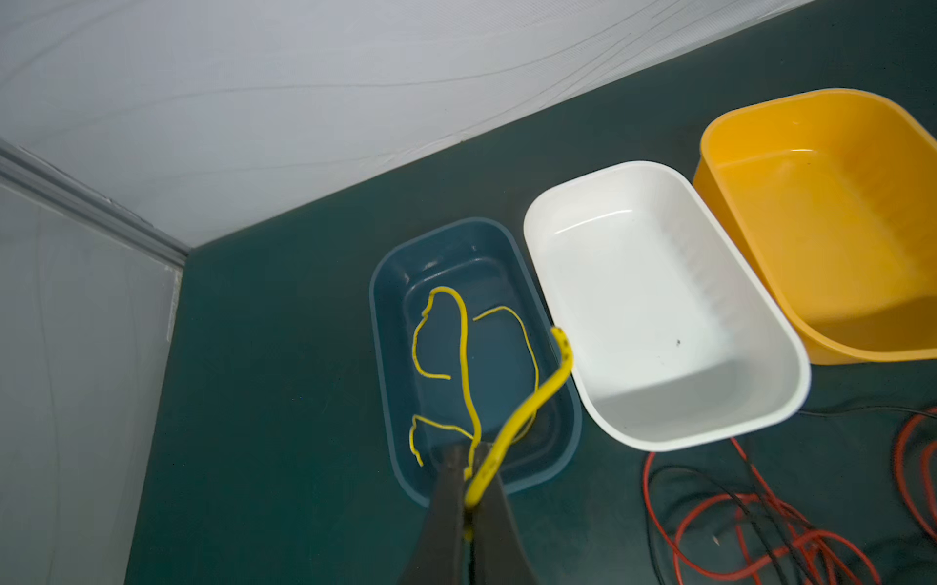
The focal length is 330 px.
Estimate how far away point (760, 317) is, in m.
0.266
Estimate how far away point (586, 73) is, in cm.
49.3
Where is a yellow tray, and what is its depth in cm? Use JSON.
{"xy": [815, 179], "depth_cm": 35.1}
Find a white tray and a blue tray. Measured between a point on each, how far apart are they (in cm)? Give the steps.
White tray: pixel (691, 370), depth ≈ 30.8 cm
Blue tray: pixel (466, 257), depth ≈ 40.5 cm
Offset across the image ≈ 23.5 cm
Depth offset = 40.5 − 30.8 = 9.7 cm
Straight-line distance = √(offset across the image² + depth offset²) = √(23.5² + 9.7²) = 25.4 cm
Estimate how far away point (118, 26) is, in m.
0.326
